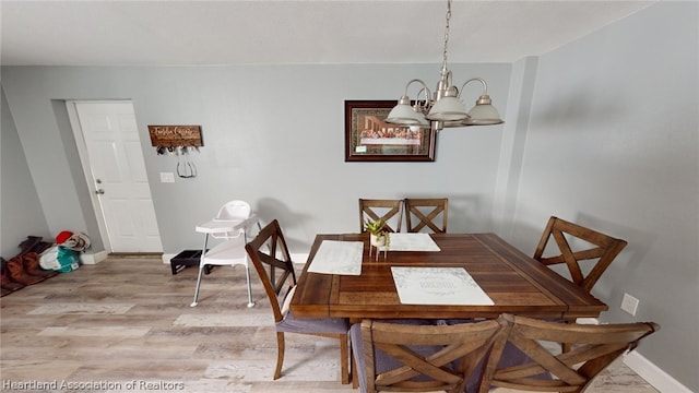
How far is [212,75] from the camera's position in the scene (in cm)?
230

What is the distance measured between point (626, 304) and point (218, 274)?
3428 mm

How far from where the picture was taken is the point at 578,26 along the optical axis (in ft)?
5.20

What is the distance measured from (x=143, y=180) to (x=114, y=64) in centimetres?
122

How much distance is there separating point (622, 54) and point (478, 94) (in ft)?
3.27

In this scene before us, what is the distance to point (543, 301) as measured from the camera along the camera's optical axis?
1.00 m

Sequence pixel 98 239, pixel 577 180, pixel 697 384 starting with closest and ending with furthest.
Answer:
1. pixel 697 384
2. pixel 577 180
3. pixel 98 239

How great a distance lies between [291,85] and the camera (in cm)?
231

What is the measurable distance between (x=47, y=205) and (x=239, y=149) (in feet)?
7.75

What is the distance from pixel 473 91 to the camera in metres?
2.32

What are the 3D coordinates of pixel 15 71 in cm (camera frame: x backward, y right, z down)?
(-227, -337, -126)

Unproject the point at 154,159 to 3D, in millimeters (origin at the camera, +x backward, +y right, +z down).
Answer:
(-2498, -2166, -406)

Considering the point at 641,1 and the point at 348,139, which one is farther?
the point at 348,139

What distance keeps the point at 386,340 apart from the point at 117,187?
11.8 feet

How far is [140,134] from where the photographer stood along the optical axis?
2414 mm

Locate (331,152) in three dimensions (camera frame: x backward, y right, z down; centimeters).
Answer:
(-246, -20, -48)

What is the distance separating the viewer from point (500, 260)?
136cm

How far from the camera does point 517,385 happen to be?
0.88 meters

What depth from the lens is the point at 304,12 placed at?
1418mm

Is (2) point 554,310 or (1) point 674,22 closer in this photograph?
(2) point 554,310

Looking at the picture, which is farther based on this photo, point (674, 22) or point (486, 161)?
point (486, 161)

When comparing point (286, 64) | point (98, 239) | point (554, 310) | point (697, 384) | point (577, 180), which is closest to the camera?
point (554, 310)

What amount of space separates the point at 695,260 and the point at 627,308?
1.60ft
